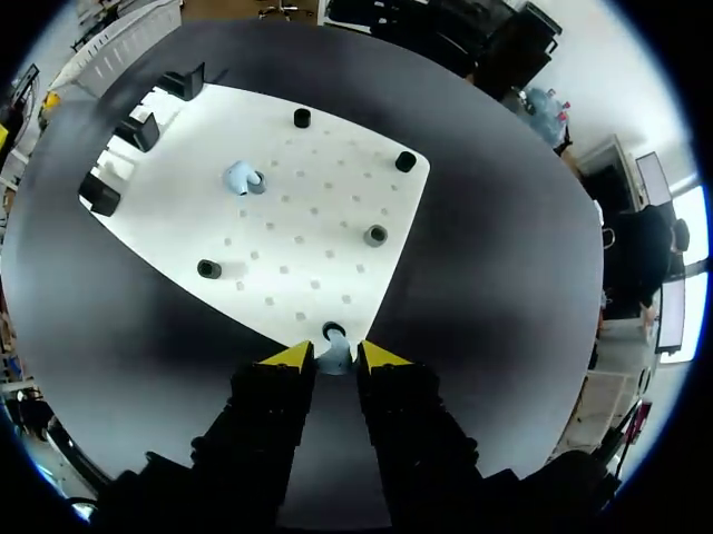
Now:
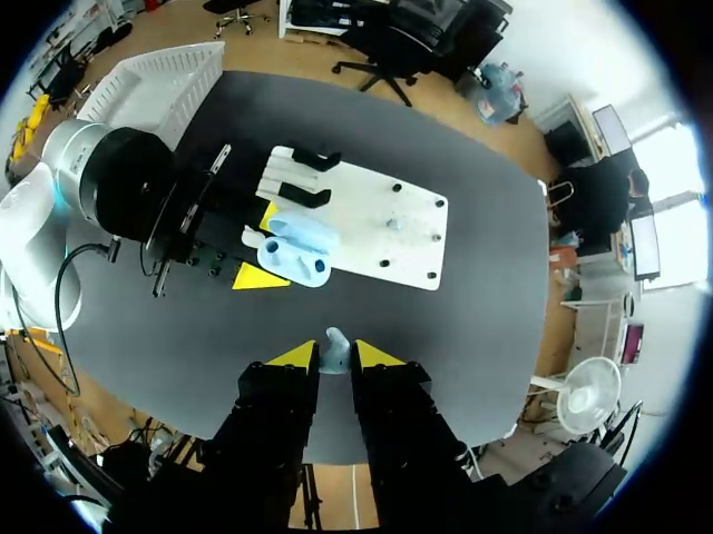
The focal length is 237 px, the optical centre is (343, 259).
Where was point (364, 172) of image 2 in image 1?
[254, 98]
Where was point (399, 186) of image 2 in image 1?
[307, 115]
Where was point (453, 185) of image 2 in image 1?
[452, 146]
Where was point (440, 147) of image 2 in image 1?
[435, 90]
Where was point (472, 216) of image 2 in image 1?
[487, 214]
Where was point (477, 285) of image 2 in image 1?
[467, 369]
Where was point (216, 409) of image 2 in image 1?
out of view
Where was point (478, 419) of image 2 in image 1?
out of view
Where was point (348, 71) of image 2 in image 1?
hidden
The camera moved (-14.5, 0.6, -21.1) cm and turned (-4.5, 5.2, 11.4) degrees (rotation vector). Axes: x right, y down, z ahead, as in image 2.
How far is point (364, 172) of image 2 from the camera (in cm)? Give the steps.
Match in image 1: (254, 98)
Lens distortion: too large to triangulate
Depth by eye: about 34.5 cm
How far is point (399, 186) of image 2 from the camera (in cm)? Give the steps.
Match in image 1: (307, 115)
Lens distortion: too large to triangulate
Depth by eye: about 34.5 cm
